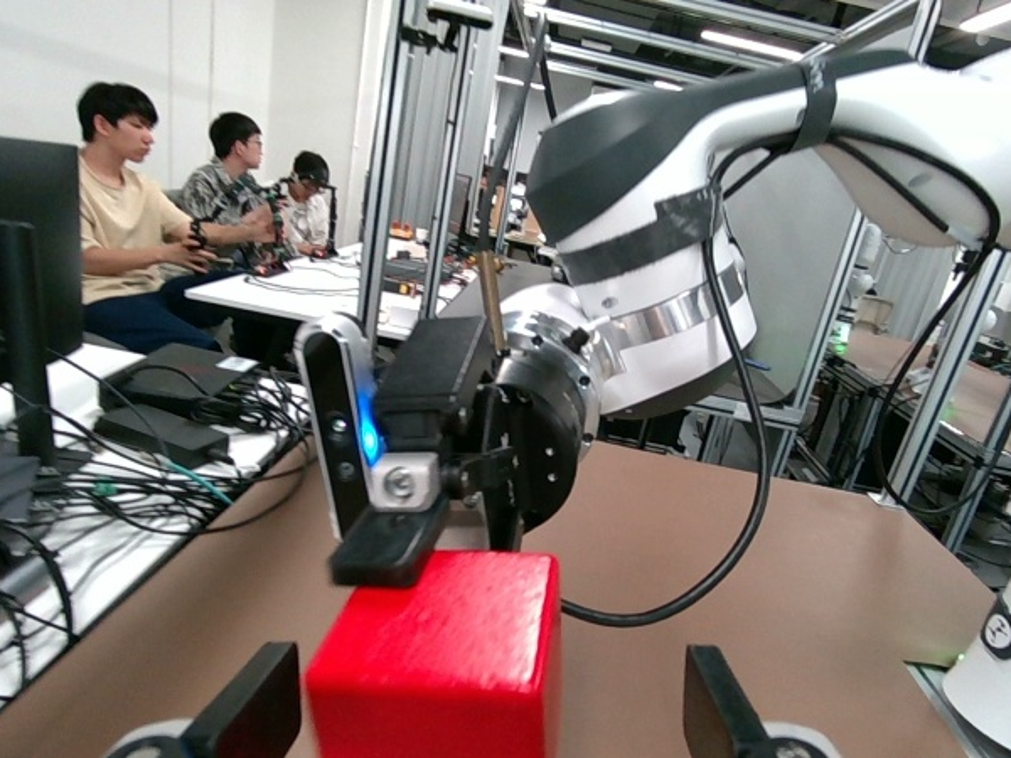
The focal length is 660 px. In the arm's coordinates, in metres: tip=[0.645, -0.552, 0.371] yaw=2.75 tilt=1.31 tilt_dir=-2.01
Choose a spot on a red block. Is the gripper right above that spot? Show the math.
Red block: pixel (435, 674)
Going straight down, the gripper lands at: (493, 667)
Error right in the picture ≈ -0.014 m
Error up in the picture ≈ 0.000 m
Picture right, in the arm's axes = (cos(yaw), sin(yaw)) = (cos(2.75), sin(2.75)) = (-0.924, 0.382)
Picture up, in the arm's axes = (-sin(yaw), cos(yaw)) = (-0.382, -0.924)
Move = error right × picture right + error up × picture up = -0.014 × (-0.924, 0.382) + 0.000 × (-0.382, -0.924) = (0.013, -0.005) m
Target = tip + move = (0.645, -0.552) + (0.013, -0.005) = (0.658, -0.557) m
Distance to move = √(0.013² + (-0.005)²) = 0.014 m
Lined up (within 0.02 m)? 0.014 < 0.02, so yes
